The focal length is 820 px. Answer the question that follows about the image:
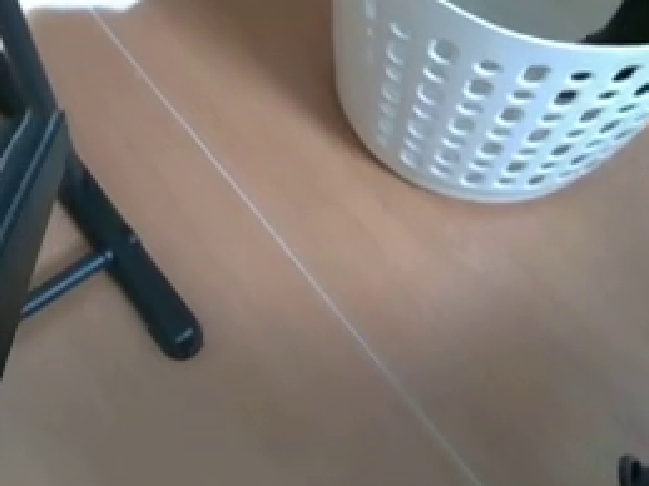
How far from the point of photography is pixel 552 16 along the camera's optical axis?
96.4 cm

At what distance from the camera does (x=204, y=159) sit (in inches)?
34.76

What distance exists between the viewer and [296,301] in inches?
32.66

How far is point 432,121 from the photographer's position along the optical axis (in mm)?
722

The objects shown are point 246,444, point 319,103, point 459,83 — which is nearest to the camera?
point 459,83

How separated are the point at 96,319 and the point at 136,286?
56 millimetres

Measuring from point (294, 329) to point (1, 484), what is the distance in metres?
0.30

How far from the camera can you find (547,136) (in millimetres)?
706

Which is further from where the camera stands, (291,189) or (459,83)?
(291,189)

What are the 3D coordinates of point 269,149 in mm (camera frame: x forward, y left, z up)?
(895, 61, 103)

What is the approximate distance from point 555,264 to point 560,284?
0.02 metres

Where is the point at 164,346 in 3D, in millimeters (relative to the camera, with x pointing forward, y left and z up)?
(784, 152, -97)

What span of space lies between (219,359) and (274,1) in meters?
0.44

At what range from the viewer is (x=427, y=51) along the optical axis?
2.044 ft

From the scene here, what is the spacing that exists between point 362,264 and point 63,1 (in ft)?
1.55

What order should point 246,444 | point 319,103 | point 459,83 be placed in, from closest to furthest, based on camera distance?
point 459,83 → point 246,444 → point 319,103

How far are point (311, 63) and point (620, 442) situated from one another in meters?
0.51

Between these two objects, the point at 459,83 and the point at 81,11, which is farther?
the point at 81,11

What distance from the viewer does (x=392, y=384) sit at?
80.5 cm

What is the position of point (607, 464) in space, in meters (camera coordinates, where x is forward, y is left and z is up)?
(0.790, -0.261, -0.203)

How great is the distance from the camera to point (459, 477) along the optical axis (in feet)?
2.55

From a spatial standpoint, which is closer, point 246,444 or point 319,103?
point 246,444

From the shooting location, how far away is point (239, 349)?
805 millimetres
